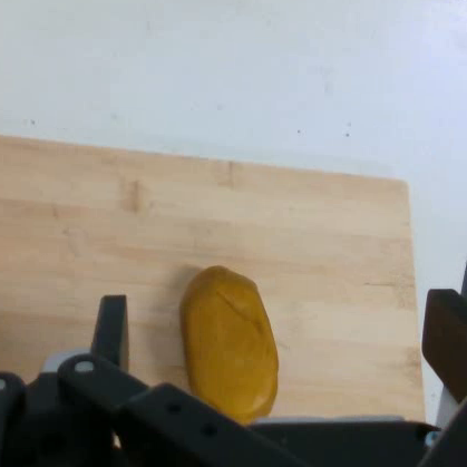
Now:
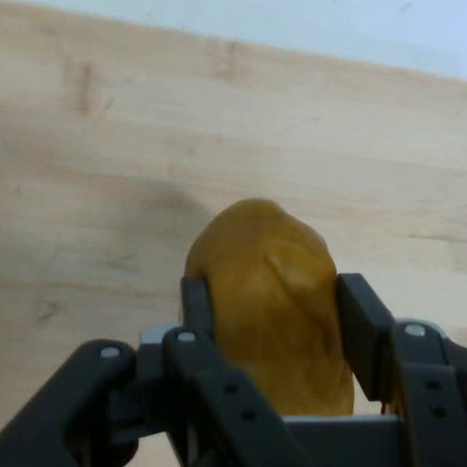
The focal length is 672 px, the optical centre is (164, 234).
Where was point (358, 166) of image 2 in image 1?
[323, 238]
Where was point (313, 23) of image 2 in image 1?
[286, 148]
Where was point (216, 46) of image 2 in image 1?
[220, 165]
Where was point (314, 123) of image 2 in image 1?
[290, 211]
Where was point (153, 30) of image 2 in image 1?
[177, 158]
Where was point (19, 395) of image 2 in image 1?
hidden
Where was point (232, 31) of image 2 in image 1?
[230, 156]
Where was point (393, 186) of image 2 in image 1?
[349, 251]
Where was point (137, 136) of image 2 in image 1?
[171, 225]
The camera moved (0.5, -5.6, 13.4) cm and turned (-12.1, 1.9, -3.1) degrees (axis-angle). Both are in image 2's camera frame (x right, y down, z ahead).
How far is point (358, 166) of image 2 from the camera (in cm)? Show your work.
In image 1: (323, 238)
Lens distortion: small
Without the rotation = (323, 238) rotated by (12.1, -1.9, 3.1) degrees = (306, 103)
Disparity in y = 103 − 166 = -63 px
Pixels from centre = 103 − 234 = -131 px
Depth = (focal length × move down − pixels from centre × move ahead) ÷ disparity = (672 × (-5.6) − (-131) × 13.4) ÷ (-63) = (-3763.2 − (-1755.4)) ÷ (-63) = -2007.8 ÷ (-63) = 31.9 cm
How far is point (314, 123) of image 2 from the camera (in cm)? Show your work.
In image 1: (290, 211)
Lens distortion: small
Without the rotation = (290, 211) rotated by (12.1, -1.9, 3.1) degrees = (275, 73)
Disparity in y = 73 − 123 = -50 px
Pixels from centre = 73 − 234 = -161 px
Depth = (focal length × move down − pixels from centre × move ahead) ÷ disparity = (672 × (-5.6) − (-161) × 13.4) ÷ (-50) = (-3763.2 − (-2157.4)) ÷ (-50) = -1605.8 ÷ (-50) = 32.1 cm
